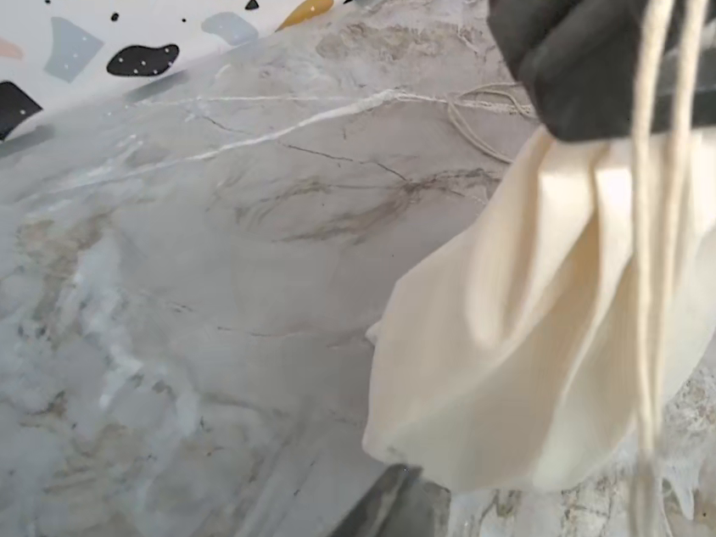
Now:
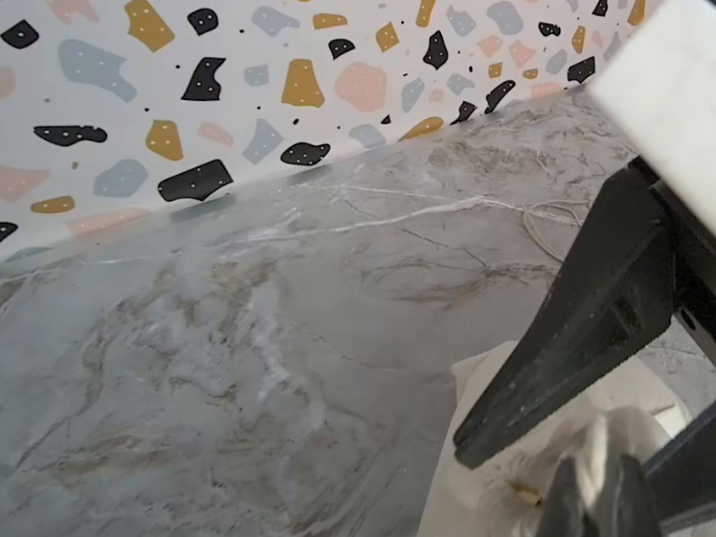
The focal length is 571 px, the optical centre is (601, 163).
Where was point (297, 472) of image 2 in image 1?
[165, 499]
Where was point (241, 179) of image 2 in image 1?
[54, 105]
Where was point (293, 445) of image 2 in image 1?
[157, 463]
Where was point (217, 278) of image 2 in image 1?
[25, 246]
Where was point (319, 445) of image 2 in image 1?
[195, 456]
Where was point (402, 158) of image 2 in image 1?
[280, 52]
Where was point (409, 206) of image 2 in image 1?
[295, 114]
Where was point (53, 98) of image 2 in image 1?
out of view
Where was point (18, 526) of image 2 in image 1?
out of view
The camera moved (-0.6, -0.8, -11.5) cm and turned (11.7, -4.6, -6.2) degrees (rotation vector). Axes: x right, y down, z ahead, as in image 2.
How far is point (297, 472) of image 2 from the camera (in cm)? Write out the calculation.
In image 1: (165, 499)
Lens distortion: small, but non-square pixels can throw off triangulation
Depth by eye ≈ 35.9 cm
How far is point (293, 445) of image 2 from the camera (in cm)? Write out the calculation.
In image 1: (157, 463)
Lens distortion: small, but non-square pixels can throw off triangulation
Depth by eye ≈ 37.1 cm
